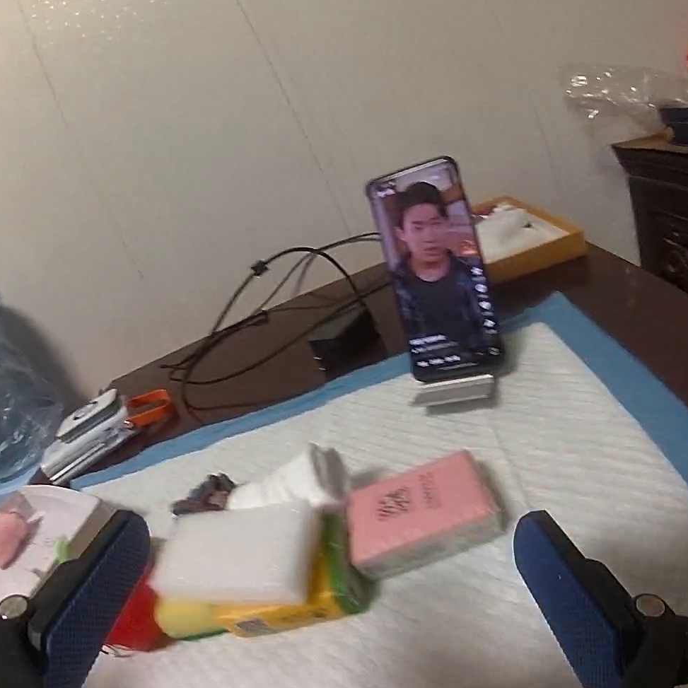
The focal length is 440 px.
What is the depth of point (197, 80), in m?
0.580
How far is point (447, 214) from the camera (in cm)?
28.8
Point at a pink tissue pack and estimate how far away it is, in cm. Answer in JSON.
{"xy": [423, 520], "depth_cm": 19.7}
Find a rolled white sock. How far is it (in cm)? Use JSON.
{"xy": [297, 481], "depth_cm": 23.2}
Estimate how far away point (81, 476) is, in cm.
48.7
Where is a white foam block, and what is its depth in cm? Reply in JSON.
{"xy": [240, 556], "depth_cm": 19.6}
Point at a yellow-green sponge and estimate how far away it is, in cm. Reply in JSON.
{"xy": [187, 618], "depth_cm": 20.3}
